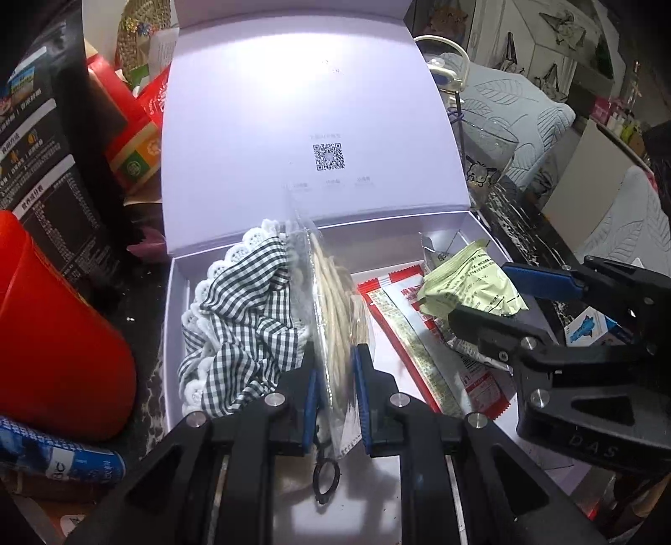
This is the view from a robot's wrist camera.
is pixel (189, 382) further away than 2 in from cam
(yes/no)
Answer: Yes
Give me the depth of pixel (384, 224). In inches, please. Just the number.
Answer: 6.6
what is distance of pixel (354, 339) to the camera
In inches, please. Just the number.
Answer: 4.6
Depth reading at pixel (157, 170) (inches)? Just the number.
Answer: 5.6
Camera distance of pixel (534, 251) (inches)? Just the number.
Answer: 9.9
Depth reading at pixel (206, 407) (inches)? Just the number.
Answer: 3.2
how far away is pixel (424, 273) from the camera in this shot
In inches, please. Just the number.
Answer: 8.0
